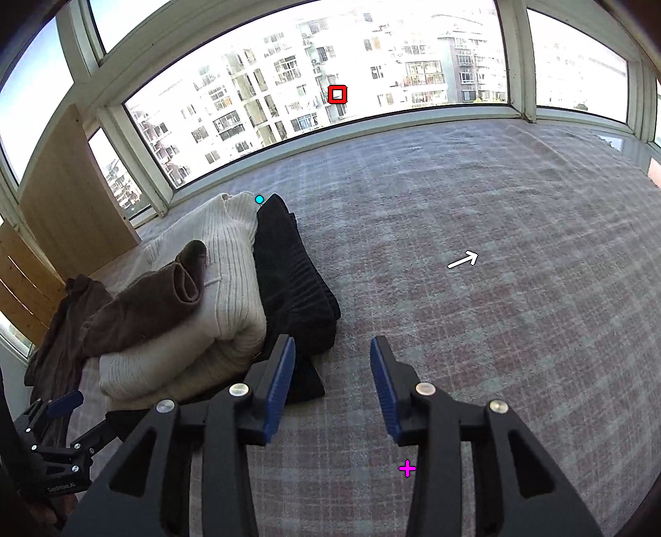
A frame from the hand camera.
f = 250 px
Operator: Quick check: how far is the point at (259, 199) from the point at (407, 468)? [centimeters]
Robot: Roughly 35.8 cm
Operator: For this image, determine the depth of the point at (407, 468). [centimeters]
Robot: Roughly 11.0 cm
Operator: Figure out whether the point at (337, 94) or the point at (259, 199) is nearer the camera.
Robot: The point at (259, 199)
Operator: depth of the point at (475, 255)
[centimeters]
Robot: Roughly 19.3 cm
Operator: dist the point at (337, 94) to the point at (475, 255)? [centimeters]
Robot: Roughly 44.4 cm
